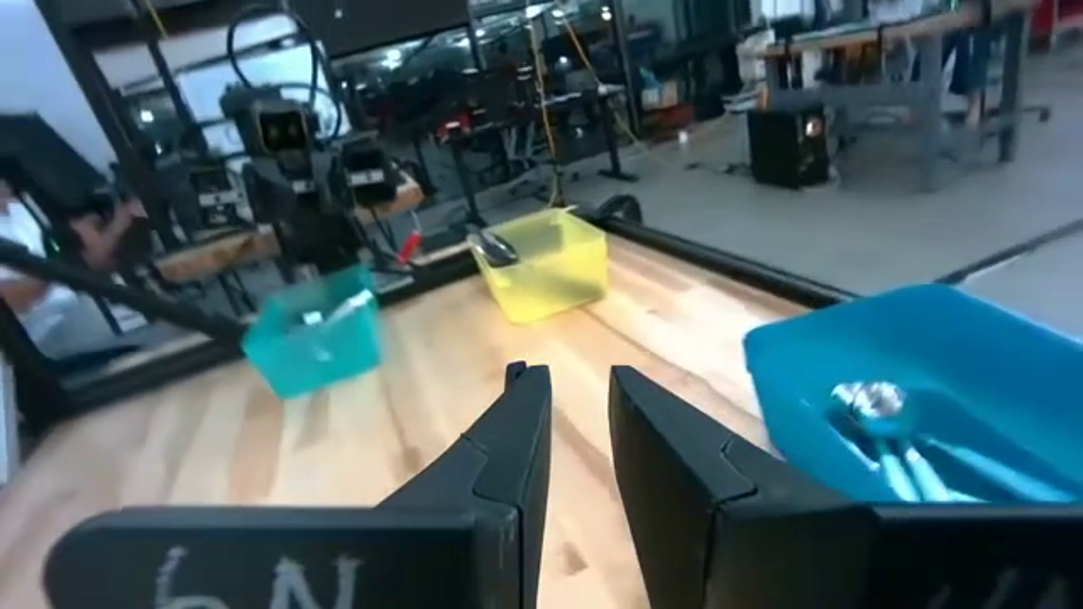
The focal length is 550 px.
what is distance of the yellow bin at pixel (559, 276) to the camera
Use a full sentence. The depth of the yellow bin at pixel (559, 276) is 49.5cm.
Quick check: width of the blue bin at pixel (307, 356)? Use a full sentence. From the image, the width of the blue bin at pixel (307, 356) is estimated at 11.3cm.
Roughly how far is the yellow bin at pixel (559, 276) from the blue bin at pixel (307, 356) in the actual scene? Use a full sentence. A string stretched from the yellow bin at pixel (559, 276) to the blue bin at pixel (307, 356) would measure 23.1cm.
